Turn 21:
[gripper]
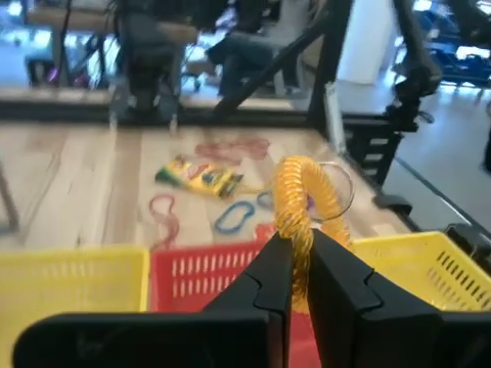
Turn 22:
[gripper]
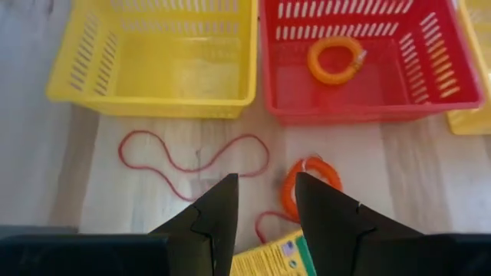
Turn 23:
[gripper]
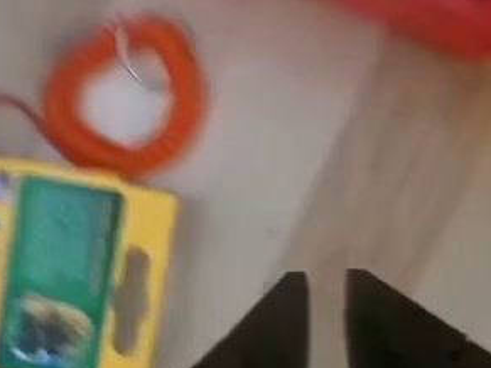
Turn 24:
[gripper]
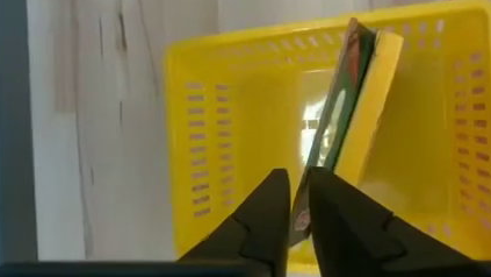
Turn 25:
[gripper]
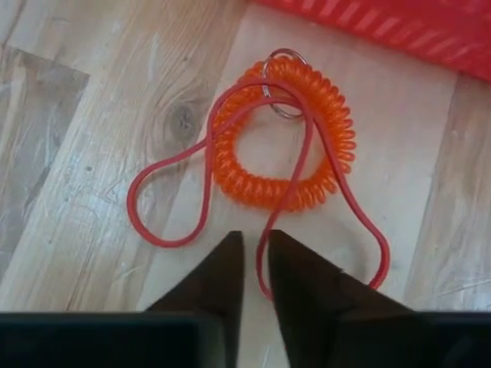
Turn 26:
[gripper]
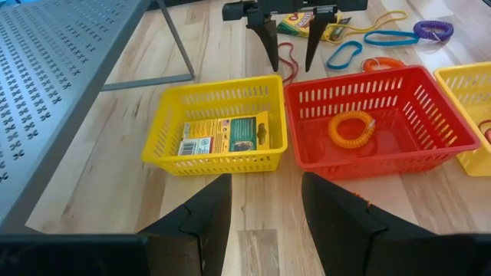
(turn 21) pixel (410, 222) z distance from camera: 0.47 m.
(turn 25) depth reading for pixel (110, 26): 0.12 m.
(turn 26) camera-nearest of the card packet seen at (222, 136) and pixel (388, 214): Pixel (388, 214).
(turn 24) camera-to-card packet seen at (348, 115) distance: 0.11 m.
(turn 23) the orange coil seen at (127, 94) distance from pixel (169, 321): 0.08 m.
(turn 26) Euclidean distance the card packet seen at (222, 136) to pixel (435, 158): 0.22 m.
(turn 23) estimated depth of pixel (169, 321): 0.18 m.
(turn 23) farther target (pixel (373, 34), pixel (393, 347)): Pixel (373, 34).
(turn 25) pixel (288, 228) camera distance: 0.12 m.
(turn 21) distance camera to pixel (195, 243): 0.39 m.
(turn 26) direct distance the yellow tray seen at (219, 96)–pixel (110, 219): 0.20 m.
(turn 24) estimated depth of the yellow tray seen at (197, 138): 0.21 m.
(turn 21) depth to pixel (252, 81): 0.67 m.
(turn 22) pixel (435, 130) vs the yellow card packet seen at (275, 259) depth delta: 0.04 m.
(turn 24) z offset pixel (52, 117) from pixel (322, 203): 0.23 m.
